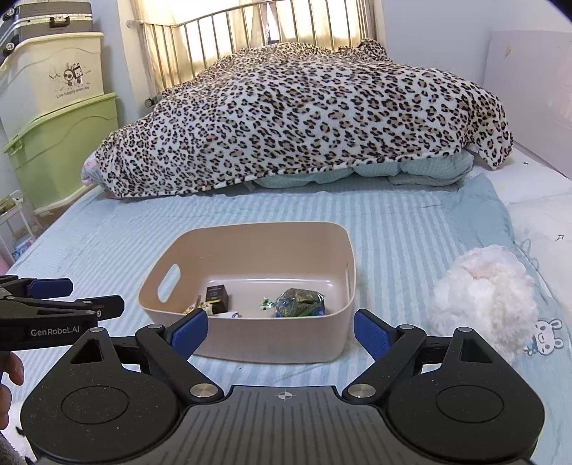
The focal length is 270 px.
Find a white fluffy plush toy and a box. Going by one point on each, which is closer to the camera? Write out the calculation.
White fluffy plush toy: pixel (483, 300), depth ~ 26.6 cm
Box: pixel (218, 295), depth ~ 44.2 cm
Compare the depths: 26.6 < 44.2
Closer: white fluffy plush toy
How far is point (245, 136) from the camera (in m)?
0.69
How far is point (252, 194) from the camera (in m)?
0.79
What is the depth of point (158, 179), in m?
0.82
